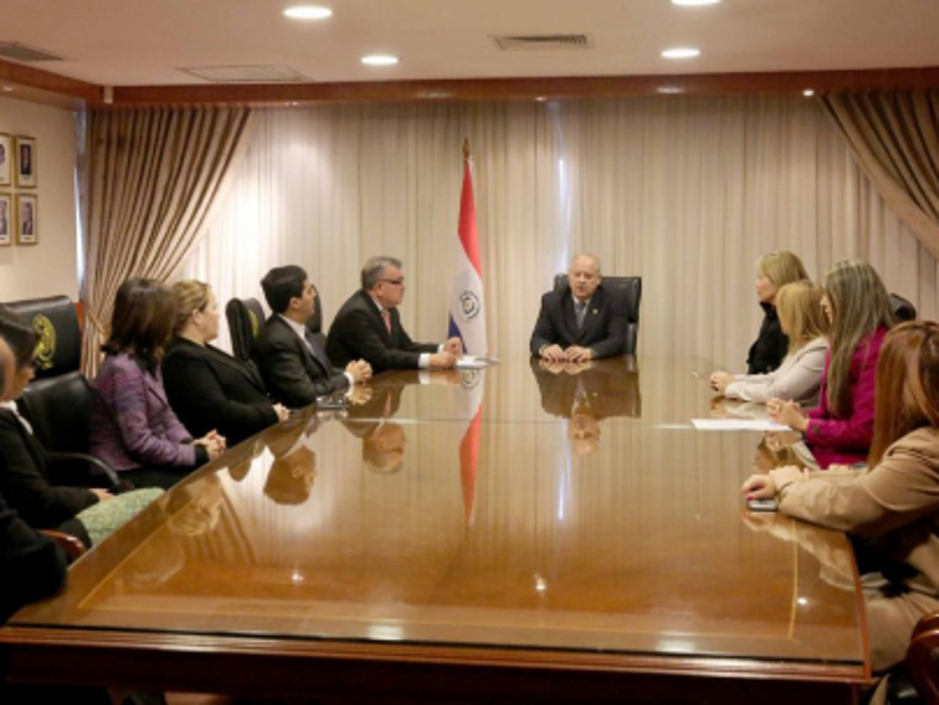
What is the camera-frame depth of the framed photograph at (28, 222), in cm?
757.0
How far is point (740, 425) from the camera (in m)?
4.070
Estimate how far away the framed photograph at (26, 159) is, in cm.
752.0
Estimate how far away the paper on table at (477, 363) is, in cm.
597.3
